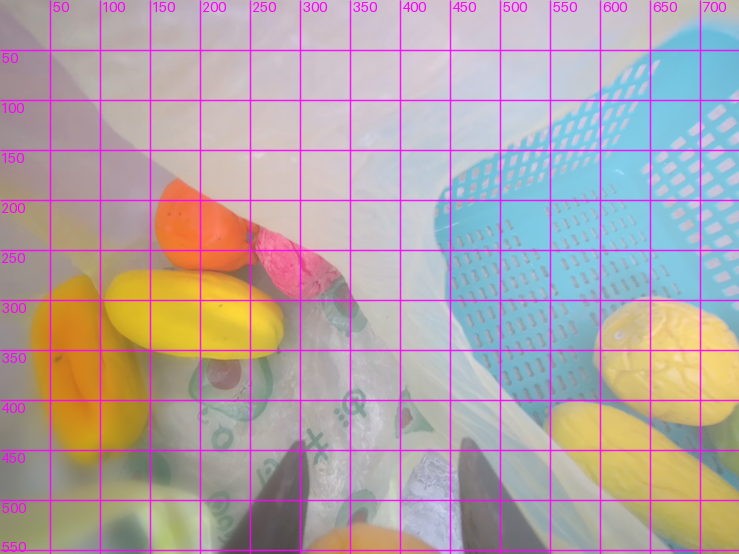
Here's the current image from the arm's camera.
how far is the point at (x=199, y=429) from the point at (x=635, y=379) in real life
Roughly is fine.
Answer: The distance is about 0.29 meters.
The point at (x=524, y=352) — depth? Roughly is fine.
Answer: It's roughly 0.24 meters from the lens.
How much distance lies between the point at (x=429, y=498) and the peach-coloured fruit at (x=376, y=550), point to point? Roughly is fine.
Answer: Roughly 0.17 meters in a straight line.
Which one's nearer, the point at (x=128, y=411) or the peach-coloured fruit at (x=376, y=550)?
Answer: The peach-coloured fruit at (x=376, y=550) is nearer the lens.
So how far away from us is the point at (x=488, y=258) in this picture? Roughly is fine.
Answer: The camera is 0.27 meters from the point at (x=488, y=258).
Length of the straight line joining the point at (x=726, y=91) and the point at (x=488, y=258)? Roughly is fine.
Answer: About 0.18 meters.
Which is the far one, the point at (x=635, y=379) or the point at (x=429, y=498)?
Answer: The point at (x=429, y=498) is further.
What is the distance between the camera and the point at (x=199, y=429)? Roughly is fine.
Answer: Estimated at 0.24 meters.
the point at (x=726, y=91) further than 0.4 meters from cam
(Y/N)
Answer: N.
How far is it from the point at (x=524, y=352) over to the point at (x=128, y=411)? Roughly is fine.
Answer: The distance is about 0.28 meters.
